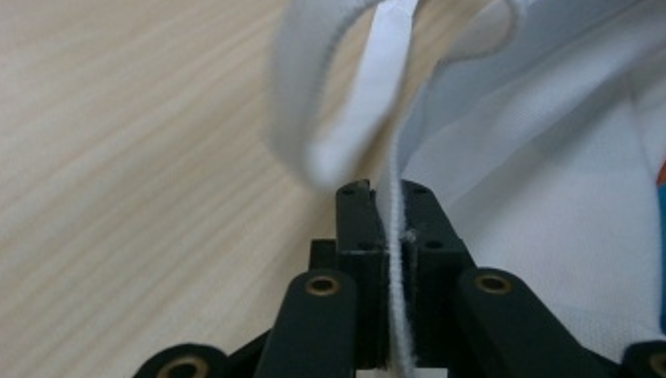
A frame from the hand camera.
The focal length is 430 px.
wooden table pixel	[94, 146]
